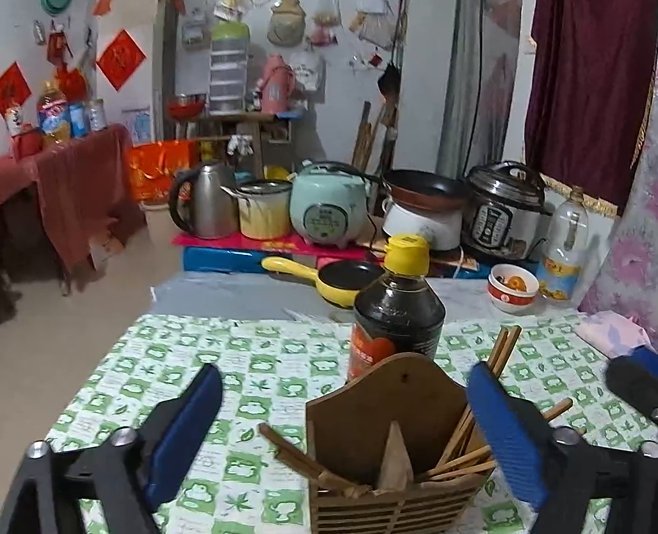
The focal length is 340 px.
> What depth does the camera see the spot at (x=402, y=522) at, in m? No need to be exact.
around 0.23 meters
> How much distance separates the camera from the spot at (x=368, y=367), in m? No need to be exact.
around 0.26 meters
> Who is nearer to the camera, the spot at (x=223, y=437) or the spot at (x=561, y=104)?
the spot at (x=223, y=437)
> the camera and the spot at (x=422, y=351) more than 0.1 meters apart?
yes
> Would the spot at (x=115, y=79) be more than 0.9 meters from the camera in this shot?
yes
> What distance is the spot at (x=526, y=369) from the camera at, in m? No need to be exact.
around 0.49 meters
